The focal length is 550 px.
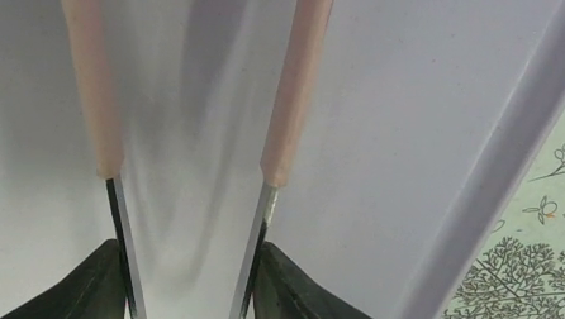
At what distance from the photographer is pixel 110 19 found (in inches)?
5.43

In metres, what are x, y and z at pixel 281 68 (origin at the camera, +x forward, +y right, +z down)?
(0.157, -0.001, -0.025)

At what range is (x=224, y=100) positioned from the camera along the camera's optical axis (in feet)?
0.516

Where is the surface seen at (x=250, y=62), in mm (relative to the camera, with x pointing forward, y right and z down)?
(154, -10, -27)

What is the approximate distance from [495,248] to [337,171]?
0.080 meters

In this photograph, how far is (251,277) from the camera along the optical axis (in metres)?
0.184

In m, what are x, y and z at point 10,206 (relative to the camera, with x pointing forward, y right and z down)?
(0.155, -0.082, 0.014)

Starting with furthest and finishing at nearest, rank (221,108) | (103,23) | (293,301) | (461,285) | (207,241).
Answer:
(461,285) > (207,241) > (221,108) > (103,23) > (293,301)

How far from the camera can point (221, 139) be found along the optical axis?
0.163m

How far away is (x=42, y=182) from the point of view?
15.5cm

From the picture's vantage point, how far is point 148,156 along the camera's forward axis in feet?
0.525

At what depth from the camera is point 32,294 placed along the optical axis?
17.3 centimetres

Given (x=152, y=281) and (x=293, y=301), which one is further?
(x=152, y=281)

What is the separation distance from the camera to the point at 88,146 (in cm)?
15.3

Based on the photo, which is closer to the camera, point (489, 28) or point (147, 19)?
point (147, 19)

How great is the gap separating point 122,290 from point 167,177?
0.147ft

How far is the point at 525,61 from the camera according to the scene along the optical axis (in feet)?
0.575

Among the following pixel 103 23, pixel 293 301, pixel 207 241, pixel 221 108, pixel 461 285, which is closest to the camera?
pixel 293 301

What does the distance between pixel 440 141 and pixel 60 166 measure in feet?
0.386

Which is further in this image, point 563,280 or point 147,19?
point 563,280

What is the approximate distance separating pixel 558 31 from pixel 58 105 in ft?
0.470

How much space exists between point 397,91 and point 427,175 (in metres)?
0.034

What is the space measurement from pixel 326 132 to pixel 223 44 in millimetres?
43
